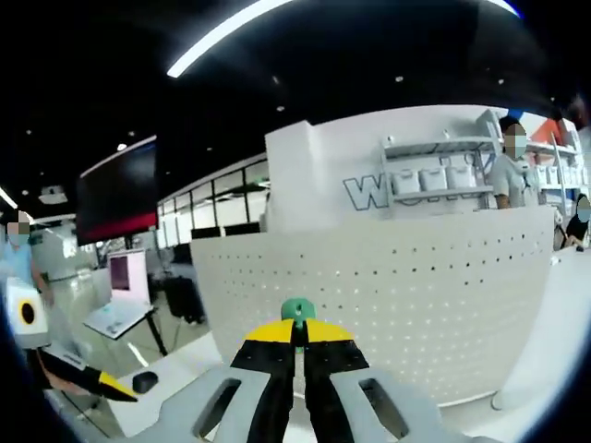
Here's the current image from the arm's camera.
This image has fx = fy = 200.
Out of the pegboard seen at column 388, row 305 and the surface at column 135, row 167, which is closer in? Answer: The pegboard seen at column 388, row 305
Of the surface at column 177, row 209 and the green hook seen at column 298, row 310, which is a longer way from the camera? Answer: The surface at column 177, row 209
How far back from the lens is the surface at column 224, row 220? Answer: Around 4.39m
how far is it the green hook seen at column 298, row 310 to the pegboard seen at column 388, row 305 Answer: Around 0.16m
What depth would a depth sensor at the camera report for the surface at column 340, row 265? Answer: Around 0.26m
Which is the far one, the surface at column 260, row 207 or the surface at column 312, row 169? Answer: The surface at column 260, row 207
